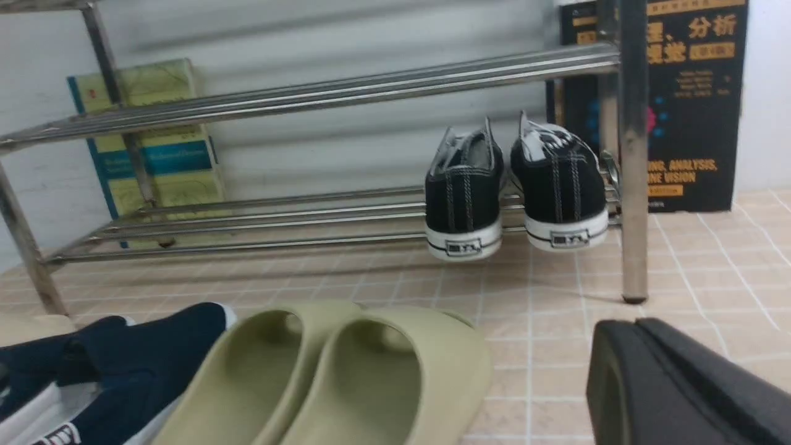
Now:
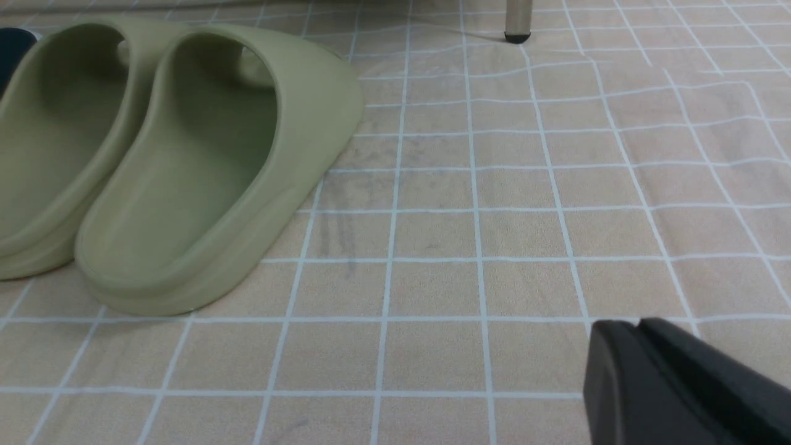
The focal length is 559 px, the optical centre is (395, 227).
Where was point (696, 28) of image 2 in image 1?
out of view
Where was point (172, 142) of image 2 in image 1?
[329, 407]
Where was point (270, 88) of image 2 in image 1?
[411, 356]
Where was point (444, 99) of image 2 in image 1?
[568, 362]
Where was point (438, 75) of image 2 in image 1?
[561, 336]
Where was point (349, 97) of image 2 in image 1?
[480, 363]
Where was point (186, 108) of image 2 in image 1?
[341, 375]
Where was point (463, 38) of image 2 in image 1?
[582, 300]
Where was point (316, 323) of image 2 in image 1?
out of view
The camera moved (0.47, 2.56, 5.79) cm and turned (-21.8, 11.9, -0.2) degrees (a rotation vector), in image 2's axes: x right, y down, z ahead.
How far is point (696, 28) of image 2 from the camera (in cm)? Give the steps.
In image 1: out of view, so can't triangulate
Estimated depth ≈ 48.2 cm
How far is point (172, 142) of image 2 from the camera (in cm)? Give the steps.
In image 1: (329, 407)
Lens distortion: small
Corrected for the turn = (329, 407) rotated by (21.8, -11.9, 0.2) degrees = (211, 190)
Shift in y = 190 - 142 = 48 px
Pixels from centre = 190 - 227 = -37 px
Depth = (focal length · move down - pixels from centre · move ahead) / shift = (559 · 2.56 - (-37) · 5.79) / 48 = (1431.04 - (-214.23)) / 48 = 1645.27 / 48 = 34.3 cm
